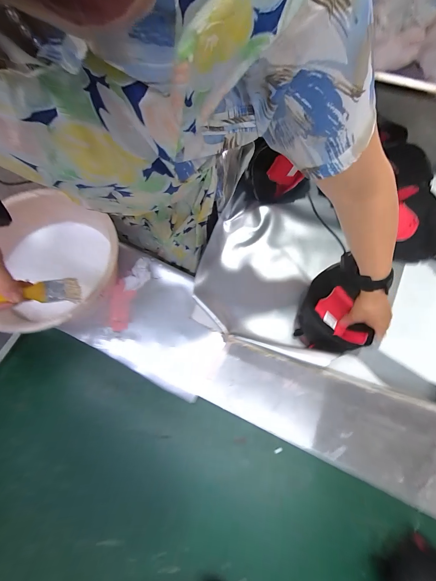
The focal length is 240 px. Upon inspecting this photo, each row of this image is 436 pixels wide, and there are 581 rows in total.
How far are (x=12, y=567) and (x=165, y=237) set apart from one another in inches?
27.16

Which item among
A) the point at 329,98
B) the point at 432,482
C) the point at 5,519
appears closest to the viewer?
the point at 329,98

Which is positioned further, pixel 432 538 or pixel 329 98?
pixel 432 538

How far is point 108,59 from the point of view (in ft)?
0.488

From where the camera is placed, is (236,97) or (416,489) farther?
(416,489)

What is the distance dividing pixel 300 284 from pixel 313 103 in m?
0.442

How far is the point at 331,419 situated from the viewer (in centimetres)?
52.5

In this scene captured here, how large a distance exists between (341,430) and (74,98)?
67.7 centimetres

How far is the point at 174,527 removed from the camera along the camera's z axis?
0.475m

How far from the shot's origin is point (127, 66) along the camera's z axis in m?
0.153

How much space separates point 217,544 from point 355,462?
0.322 meters

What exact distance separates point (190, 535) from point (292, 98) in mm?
711

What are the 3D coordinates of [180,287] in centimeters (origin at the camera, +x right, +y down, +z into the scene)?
(-9.3, -0.8, 60.0)

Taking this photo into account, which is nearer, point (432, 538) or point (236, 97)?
point (236, 97)

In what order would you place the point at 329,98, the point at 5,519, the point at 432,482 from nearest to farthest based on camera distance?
1. the point at 329,98
2. the point at 5,519
3. the point at 432,482

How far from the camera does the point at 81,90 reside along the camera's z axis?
185 mm

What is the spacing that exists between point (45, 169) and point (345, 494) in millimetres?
756

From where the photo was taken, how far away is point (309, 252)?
636mm

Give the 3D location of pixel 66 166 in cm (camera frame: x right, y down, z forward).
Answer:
(-16.4, -13.4, 26.0)

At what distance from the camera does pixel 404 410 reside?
517 mm

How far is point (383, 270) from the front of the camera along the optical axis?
0.408m

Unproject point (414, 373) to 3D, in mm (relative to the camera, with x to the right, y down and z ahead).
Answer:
(461, 194, 563)

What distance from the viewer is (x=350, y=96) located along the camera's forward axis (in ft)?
0.703
